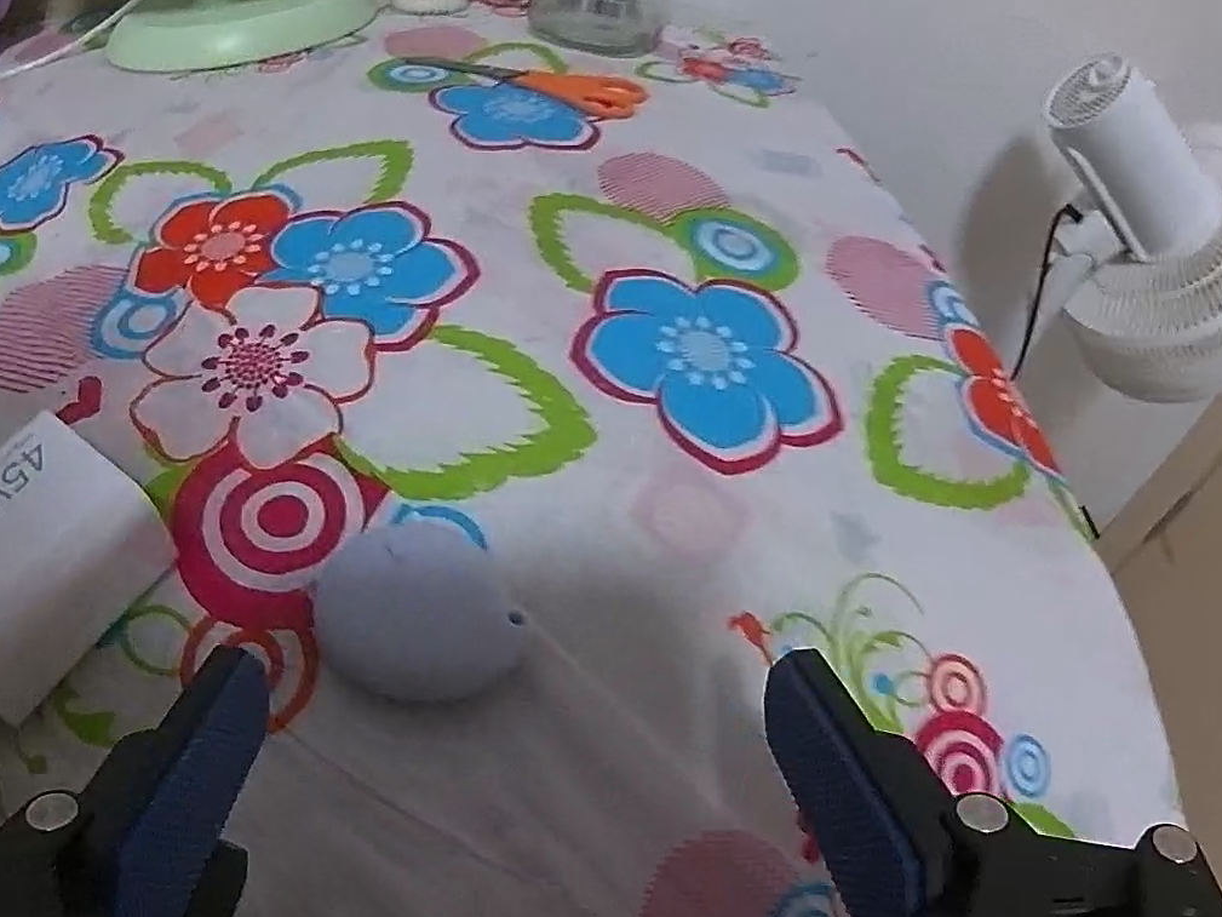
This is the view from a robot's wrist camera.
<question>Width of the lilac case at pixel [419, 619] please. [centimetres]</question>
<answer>4.0 centimetres, roughly.</answer>
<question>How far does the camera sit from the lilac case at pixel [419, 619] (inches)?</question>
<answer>It's about 5.7 inches away.</answer>
